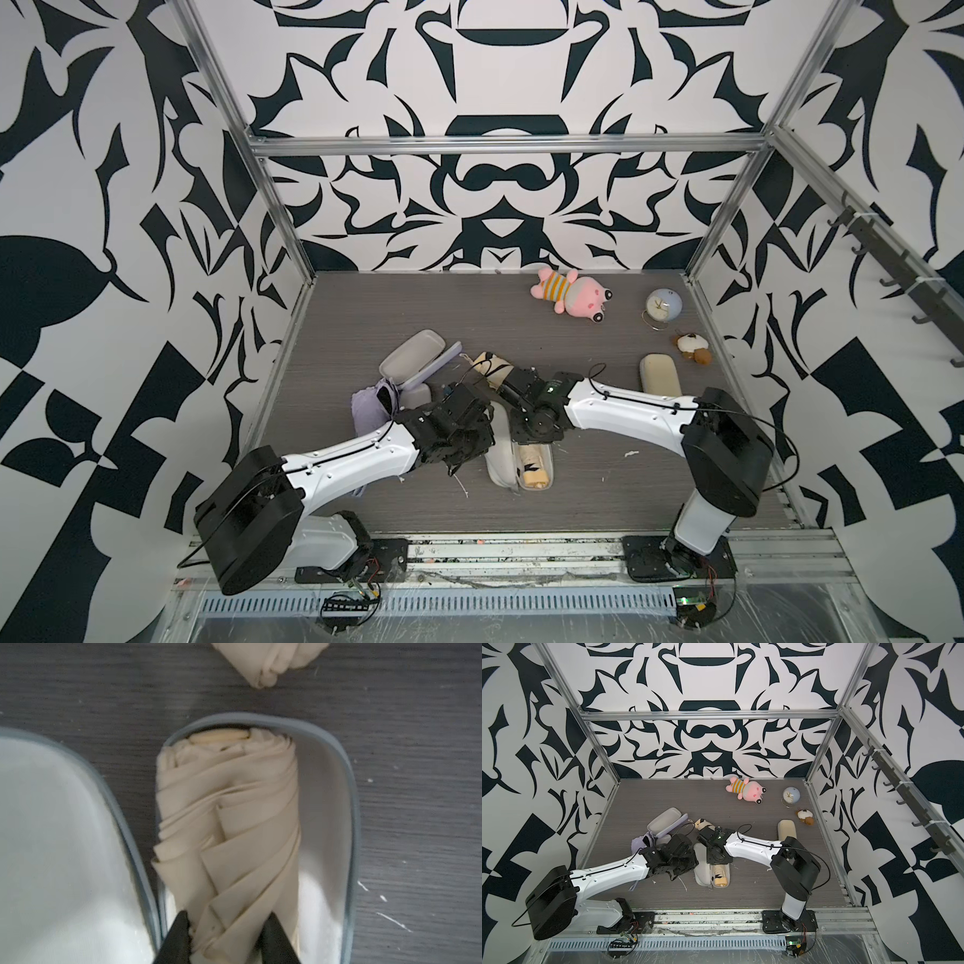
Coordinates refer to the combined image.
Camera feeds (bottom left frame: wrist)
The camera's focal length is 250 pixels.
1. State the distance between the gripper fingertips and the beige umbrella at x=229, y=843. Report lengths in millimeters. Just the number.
37
